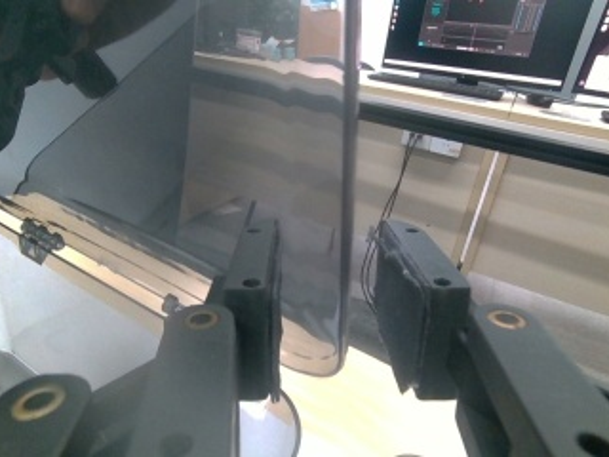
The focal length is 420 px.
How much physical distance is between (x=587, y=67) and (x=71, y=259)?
1.504 meters

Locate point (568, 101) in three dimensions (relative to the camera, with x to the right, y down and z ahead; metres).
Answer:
(0.815, -0.392, 1.291)

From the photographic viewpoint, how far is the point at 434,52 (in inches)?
57.58

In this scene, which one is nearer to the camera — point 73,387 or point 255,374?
point 73,387

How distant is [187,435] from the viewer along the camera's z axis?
46mm

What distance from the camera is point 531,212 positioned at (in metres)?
1.168

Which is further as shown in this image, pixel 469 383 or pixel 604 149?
pixel 604 149

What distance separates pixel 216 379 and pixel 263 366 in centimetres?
2.2

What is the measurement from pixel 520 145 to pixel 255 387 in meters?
0.858

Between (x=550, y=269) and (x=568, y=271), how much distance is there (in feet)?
0.137

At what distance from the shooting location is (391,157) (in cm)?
128.2

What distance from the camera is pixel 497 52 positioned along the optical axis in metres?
1.361

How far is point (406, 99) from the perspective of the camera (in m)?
1.194

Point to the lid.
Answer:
[273, 122]

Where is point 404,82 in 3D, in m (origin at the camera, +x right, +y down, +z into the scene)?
(0.334, -0.488, 1.391)

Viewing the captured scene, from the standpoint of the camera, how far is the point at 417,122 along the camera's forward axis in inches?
34.61

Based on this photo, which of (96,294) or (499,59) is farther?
(499,59)

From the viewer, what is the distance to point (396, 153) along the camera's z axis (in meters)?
1.268
